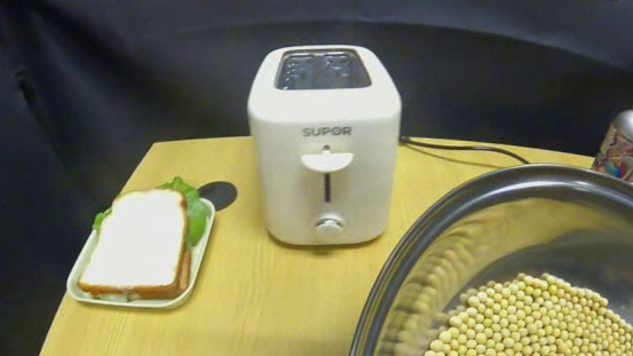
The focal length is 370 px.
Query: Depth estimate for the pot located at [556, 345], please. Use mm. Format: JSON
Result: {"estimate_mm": 168}
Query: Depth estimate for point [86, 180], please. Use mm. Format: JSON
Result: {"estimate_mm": 593}
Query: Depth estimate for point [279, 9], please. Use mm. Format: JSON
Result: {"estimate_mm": 482}
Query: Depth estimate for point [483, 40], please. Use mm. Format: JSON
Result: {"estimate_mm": 502}
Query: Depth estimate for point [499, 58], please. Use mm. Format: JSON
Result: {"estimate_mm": 518}
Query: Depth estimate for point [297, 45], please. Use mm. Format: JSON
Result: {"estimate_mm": 515}
